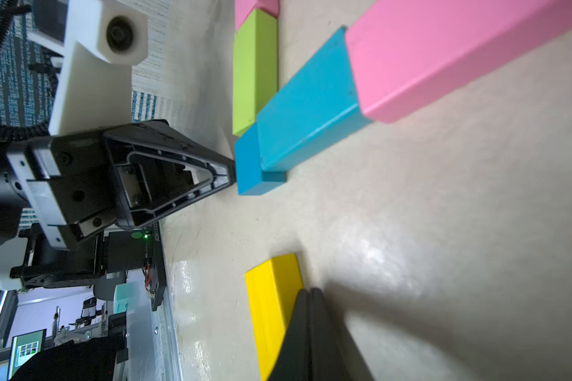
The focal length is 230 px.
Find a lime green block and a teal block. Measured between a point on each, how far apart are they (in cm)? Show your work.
Lime green block: pixel (257, 36), depth ≈ 12.2 cm
Teal block: pixel (311, 114), depth ≈ 8.5 cm
Gap in the image plane ≈ 5.7 cm
Depth gap = 12.2 - 8.5 = 3.7 cm
Straight-line distance = √(gap in the image plane² + depth gap²) = √(5.7² + 3.7²) = 6.8 cm
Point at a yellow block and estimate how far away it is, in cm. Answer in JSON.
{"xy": [275, 284], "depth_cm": 10.0}
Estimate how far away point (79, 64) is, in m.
0.136
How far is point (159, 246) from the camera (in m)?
0.372
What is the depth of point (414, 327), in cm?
7.0
